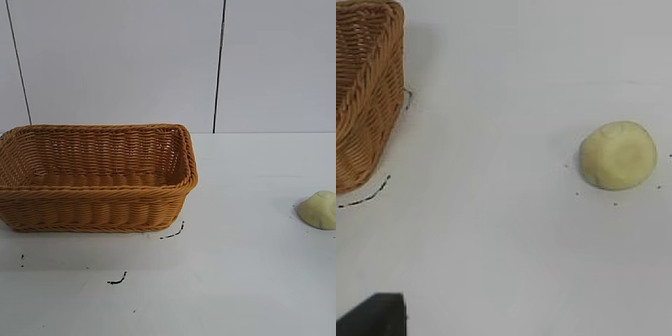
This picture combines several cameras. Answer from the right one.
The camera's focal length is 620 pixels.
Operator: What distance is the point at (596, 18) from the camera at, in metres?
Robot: about 0.659 m
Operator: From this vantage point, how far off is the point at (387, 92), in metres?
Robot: about 0.544 m
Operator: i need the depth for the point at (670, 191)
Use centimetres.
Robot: about 47.0 cm
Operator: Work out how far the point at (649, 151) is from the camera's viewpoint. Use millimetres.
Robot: about 476 mm
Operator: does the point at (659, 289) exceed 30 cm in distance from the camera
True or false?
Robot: true
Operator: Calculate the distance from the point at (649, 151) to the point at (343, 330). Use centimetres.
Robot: about 39.9 cm
